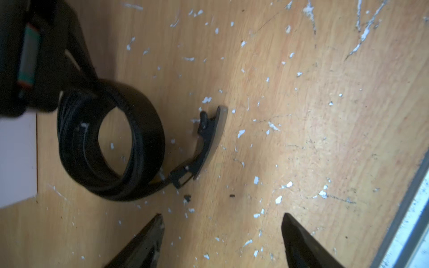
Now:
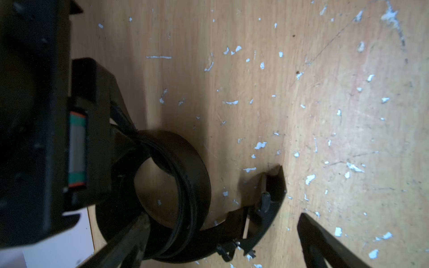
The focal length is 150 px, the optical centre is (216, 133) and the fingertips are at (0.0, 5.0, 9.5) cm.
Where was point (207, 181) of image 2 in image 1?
[159, 127]
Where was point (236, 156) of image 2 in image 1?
[186, 107]
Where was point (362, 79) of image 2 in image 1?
[286, 55]
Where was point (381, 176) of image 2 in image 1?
[290, 135]
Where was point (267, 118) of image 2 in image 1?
[215, 76]
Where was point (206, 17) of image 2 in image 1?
out of view
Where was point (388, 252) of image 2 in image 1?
[288, 198]
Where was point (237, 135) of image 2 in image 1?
[190, 88]
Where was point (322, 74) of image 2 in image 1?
[259, 46]
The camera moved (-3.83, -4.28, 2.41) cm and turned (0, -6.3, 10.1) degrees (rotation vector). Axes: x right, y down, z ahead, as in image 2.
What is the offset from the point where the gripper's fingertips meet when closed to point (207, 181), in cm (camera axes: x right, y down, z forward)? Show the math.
Match in image 1: (159, 127)
Lens distortion: small
Corrected for the turn = (159, 127) rotated by (0, 6.3, -10.1) degrees = (177, 136)
Shift in y = 136 - 181 = -45 px
Pixels from centre = 136 - 133 = 3 px
Depth = (focal length * move down - pixels from centre * move ahead) / shift = (150 * (-4.28) - 3 * 2.41) / (-45) = (-642 - 7.23) / (-45) = -649.23 / (-45) = 14.4 cm
Right of the camera: about -0.8 cm
Down from the camera: about 4.3 cm
Offset = (right, down, depth) - fingertips = (-0.8, 4.3, 14.4) - (0.0, 5.0, 9.5) = (-0.8, -0.7, 4.9) cm
Between the fingers? no
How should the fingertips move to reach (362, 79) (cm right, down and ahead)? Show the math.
Match in image 1: (286, 55)
Lens distortion: small
Corrected for the turn = (286, 55) rotated by (0, 6.3, -10.1) degrees = (291, 38)
Shift in x = 291 - 362 = -71 px
Pixels from centre = 291 - 216 = 75 px
Depth = (focal length * move right - pixels from centre * move ahead) / shift = (150 * (-3.83) - 75 * 2.41) / (-71) = (-574.5 - 180.75) / (-71) = -755.25 / (-71) = 10.6 cm
Right of the camera: about 10.4 cm
Down from the camera: about -3.6 cm
Offset = (right, down, depth) - fingertips = (10.4, -3.6, 10.6) - (0.0, 5.0, 9.5) = (10.4, -8.6, 1.1) cm
Between the fingers? no
